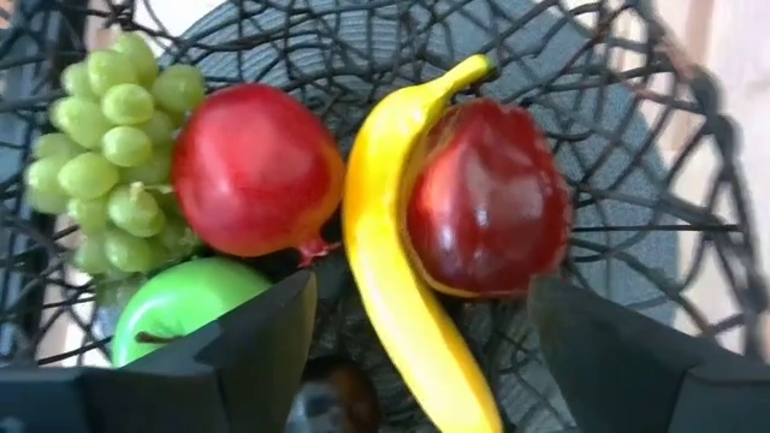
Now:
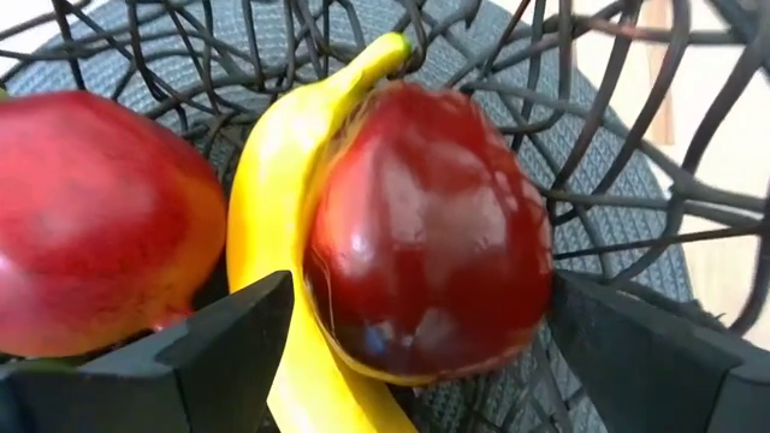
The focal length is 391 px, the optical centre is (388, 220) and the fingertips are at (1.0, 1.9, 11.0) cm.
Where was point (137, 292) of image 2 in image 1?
[299, 223]
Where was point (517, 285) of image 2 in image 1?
[544, 246]
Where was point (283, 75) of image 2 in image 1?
[388, 70]
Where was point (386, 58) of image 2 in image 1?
[472, 73]
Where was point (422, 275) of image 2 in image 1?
[484, 234]
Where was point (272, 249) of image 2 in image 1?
[381, 205]
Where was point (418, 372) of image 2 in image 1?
[471, 290]
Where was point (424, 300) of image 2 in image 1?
[483, 249]
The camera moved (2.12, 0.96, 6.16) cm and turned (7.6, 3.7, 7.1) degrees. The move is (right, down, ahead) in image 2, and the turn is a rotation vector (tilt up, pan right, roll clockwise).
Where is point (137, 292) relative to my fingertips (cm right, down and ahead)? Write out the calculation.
Match in image 1: (299, 223)
Lens distortion: small
Without the rotation = (299, 223) rotated by (-7.6, -3.7, -7.1) degrees = (275, 289)
Disparity in x = 275 - 137 = 138 px
Pixels from centre = 275 - 388 = -113 px
Depth = (focal length * move right - pixels from centre * move ahead) / disparity = (391 * 2.12 - (-113) * 6.16) / 138 = (828.92 - (-696.08)) / 138 = 1525 / 138 = 11.1 cm
Right of the camera = (x - centre x) * depth / focal length = (137 - 388) * 11.1 / 391 = -7.1 cm
Down from the camera = (y - centre y) * depth / focal length = (292 - 220) * 11.1 / 391 = 2.0 cm
From the fingertips = (right, down, depth) - fingertips = (-7.1, 2.0, 11.1) - (1.0, 1.9, 11.0) = (-8.1, 0.1, 0.1) cm
Between the fingers? no
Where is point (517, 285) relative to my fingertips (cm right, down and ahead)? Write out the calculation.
Match in image 1: (544, 246)
Lens distortion: small
Without the rotation = (544, 246) rotated by (-7.6, -3.7, -7.1) degrees = (523, 280)
Disparity in x = 523 - 517 = 6 px, too small to triangulate
Estimated depth: about 9.7 cm
Right of the camera = (x - centre x) * depth / focal length = (517 - 388) * 9.7 / 391 = 3.2 cm
Down from the camera = (y - centre y) * depth / focal length = (285 - 220) * 9.7 / 391 = 1.6 cm
From the fingertips = (right, down, depth) - fingertips = (3.2, 1.6, 9.7) - (1.0, 1.9, 11.0) = (2.2, -0.3, -1.3) cm
Between the fingers? maybe
